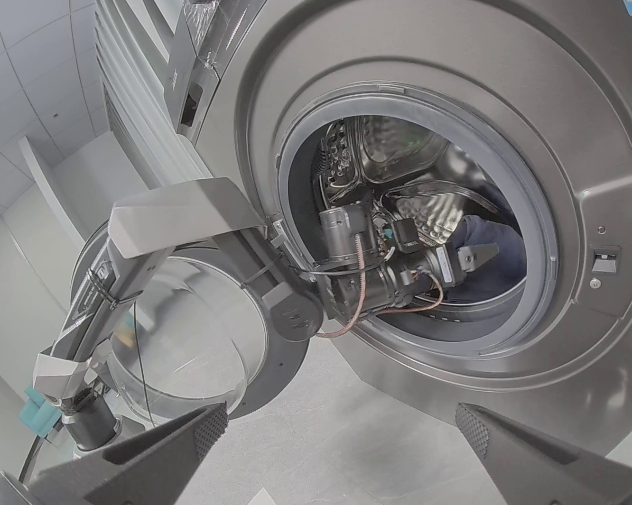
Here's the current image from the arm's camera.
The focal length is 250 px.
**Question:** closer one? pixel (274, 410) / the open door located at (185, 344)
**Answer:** open door located at (185, 344)

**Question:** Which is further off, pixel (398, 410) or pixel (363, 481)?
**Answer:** pixel (398, 410)

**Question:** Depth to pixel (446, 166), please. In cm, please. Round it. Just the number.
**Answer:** 43

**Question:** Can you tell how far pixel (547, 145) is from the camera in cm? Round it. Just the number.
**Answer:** 10

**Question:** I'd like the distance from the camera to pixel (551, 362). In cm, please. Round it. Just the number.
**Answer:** 16

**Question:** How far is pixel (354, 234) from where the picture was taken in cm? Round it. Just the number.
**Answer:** 25

